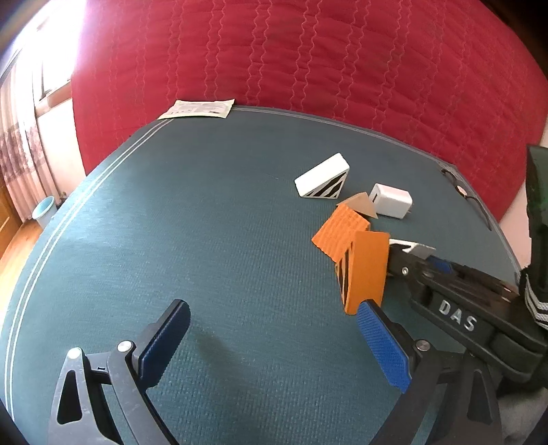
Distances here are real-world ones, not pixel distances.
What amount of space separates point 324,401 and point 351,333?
5.0cm

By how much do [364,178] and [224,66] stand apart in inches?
15.06

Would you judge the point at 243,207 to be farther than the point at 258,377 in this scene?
Yes

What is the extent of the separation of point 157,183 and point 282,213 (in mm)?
141

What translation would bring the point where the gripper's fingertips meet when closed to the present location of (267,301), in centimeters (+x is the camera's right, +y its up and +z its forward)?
(-0.5, -0.6, 0.5)

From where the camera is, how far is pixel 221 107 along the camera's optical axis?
0.37 metres

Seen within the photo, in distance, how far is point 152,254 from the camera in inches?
5.73

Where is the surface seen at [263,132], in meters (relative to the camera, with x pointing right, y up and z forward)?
(-0.018, 0.170, 0.305)

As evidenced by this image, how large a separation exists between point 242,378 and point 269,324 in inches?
1.52

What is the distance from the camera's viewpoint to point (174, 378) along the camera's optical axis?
0.09 metres

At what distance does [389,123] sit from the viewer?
0.40 meters

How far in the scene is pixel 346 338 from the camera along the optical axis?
123 millimetres

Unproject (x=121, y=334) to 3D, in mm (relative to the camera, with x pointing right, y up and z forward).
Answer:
(-101, -63, 102)

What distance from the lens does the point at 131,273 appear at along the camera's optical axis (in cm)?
13.2

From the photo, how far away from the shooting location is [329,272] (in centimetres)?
15.6

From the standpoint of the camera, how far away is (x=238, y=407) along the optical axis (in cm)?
8.9

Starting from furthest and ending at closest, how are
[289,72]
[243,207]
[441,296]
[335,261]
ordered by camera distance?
[289,72], [243,207], [335,261], [441,296]

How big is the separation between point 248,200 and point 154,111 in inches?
17.72

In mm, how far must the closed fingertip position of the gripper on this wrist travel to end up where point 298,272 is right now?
30

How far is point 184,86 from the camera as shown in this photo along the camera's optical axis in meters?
0.36

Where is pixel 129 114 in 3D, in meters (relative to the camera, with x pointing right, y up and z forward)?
(-0.396, 0.340, 0.396)

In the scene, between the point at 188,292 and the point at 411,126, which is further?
the point at 411,126

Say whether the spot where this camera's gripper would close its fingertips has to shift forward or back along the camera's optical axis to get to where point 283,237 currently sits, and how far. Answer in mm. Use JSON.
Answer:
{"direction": "forward", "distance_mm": 42}

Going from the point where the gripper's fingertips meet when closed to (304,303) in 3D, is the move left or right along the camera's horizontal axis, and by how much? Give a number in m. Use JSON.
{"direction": "right", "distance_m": 0.020}

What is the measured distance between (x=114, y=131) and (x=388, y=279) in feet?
2.36

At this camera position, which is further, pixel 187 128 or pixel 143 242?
pixel 187 128

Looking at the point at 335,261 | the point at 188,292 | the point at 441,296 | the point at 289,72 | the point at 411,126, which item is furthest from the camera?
the point at 411,126
